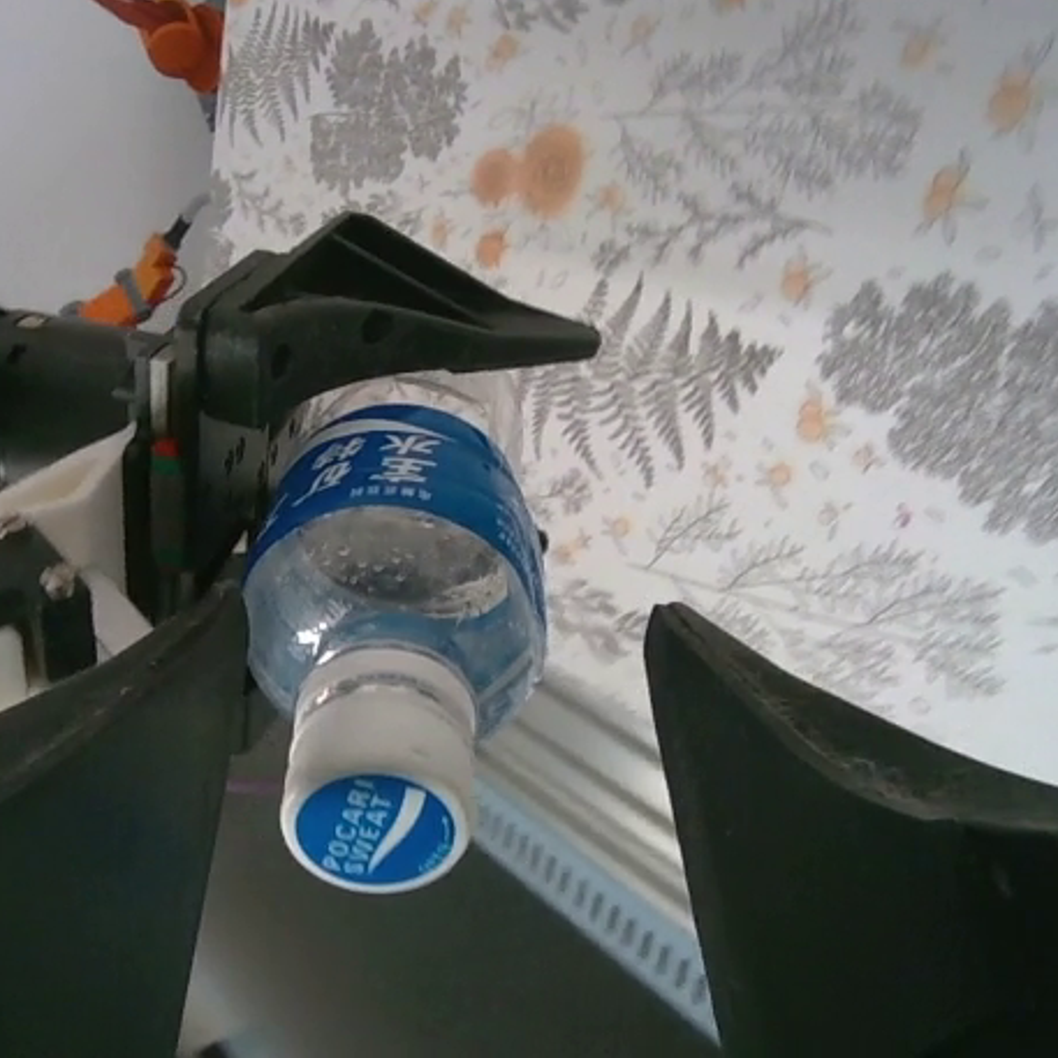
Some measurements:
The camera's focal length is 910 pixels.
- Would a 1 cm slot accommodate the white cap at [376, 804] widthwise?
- No
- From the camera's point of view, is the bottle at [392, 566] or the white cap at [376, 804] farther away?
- Between the bottle at [392, 566] and the white cap at [376, 804], the one that lies farther from the camera is the bottle.
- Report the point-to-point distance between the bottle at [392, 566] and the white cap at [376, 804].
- The white cap at [376, 804] lies at a distance from the bottle at [392, 566] of about 4.3 cm.
